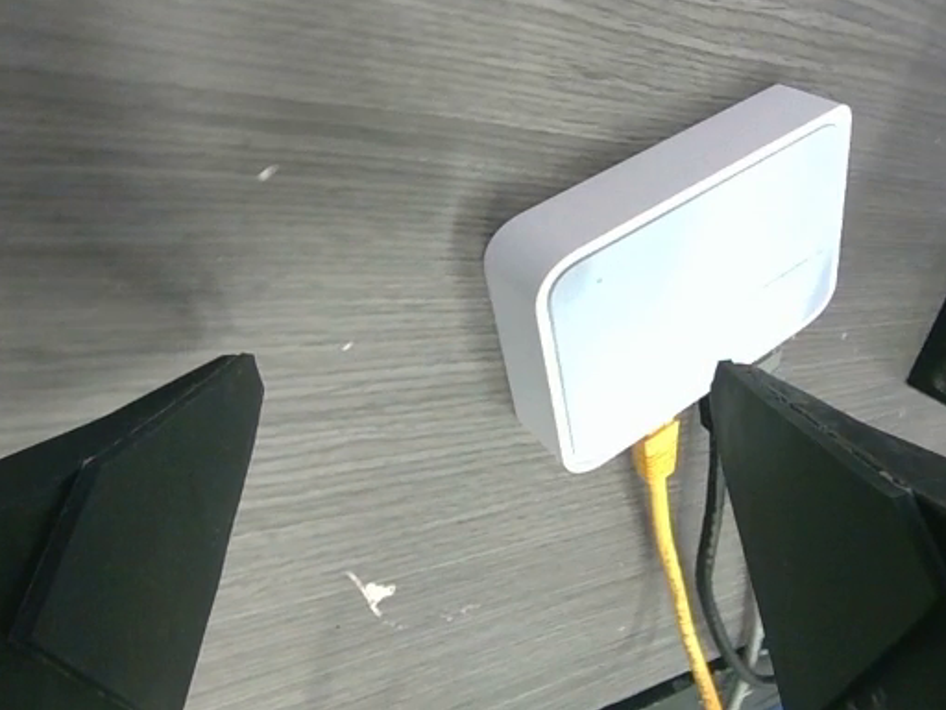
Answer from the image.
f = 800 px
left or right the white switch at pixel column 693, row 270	right
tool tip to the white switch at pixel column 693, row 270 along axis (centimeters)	4
